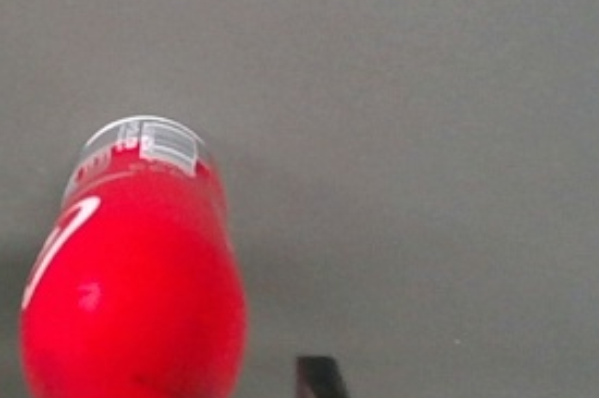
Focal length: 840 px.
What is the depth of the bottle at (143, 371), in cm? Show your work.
True size ≈ 4.1 cm
Edges: (24, 369), (237, 373)
Size in pixels = √((237 − 24)² + (373 − 369)²) = 213 px
Depth = focal length × true size ÷ size in pixels = 840 × 4.1 ÷ 213 = 16.2 cm
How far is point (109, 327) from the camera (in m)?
0.150
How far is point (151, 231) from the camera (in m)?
0.175
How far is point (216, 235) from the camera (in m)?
0.193
